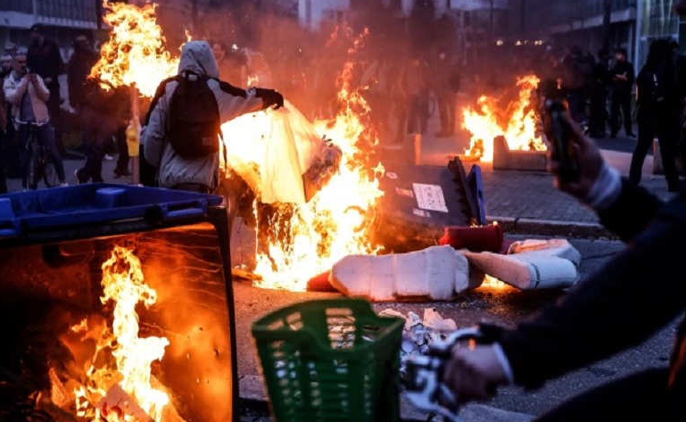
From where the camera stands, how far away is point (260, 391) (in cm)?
505

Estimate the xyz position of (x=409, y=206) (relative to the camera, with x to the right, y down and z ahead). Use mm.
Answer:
(604, -40, 7828)

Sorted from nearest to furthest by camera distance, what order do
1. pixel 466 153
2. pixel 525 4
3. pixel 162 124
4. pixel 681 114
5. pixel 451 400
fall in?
pixel 451 400
pixel 162 124
pixel 681 114
pixel 466 153
pixel 525 4

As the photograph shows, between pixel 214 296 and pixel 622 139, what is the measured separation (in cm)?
1760

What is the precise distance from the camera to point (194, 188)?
6140 millimetres

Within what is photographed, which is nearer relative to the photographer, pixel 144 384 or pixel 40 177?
pixel 144 384

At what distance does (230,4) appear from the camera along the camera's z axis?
17.3m

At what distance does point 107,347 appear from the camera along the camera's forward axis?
438 centimetres

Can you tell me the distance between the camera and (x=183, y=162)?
240 inches

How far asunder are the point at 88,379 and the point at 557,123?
290cm

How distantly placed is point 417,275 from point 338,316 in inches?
154

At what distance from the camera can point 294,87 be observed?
17.4 m

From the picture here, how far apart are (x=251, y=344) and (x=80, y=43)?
9.96 m

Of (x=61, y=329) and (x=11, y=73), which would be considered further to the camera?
(x=11, y=73)

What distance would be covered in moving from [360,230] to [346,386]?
210 inches

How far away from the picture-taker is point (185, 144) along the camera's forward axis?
5987 mm

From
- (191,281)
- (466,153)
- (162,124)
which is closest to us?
(191,281)

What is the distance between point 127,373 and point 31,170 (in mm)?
8728

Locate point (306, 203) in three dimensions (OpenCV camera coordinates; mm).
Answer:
(-307, -60, 7289)

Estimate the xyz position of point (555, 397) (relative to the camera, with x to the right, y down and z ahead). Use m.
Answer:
(1.25, 1.09, 5.09)

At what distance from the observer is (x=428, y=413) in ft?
15.1

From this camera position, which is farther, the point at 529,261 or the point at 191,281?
the point at 529,261

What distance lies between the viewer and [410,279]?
6.76 m
